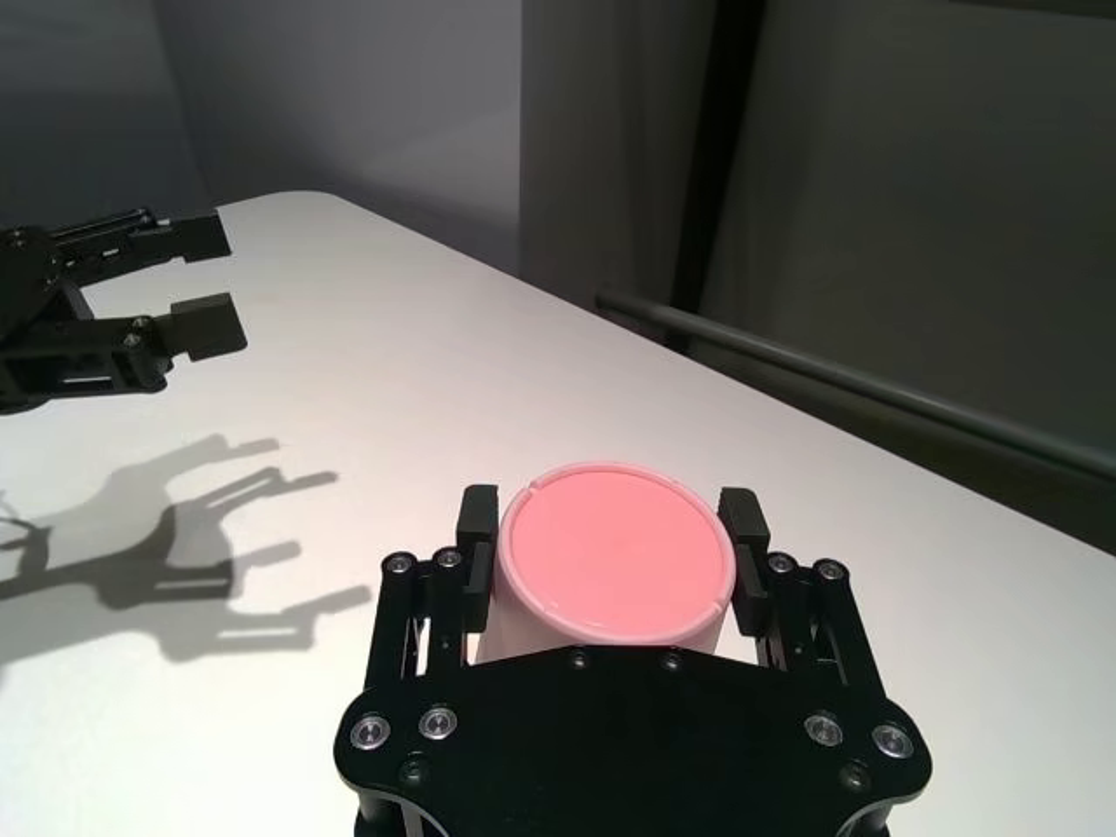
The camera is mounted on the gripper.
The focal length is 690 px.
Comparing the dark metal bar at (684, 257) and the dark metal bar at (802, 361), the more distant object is the dark metal bar at (684, 257).
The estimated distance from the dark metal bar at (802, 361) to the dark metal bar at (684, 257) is 31.3 cm.
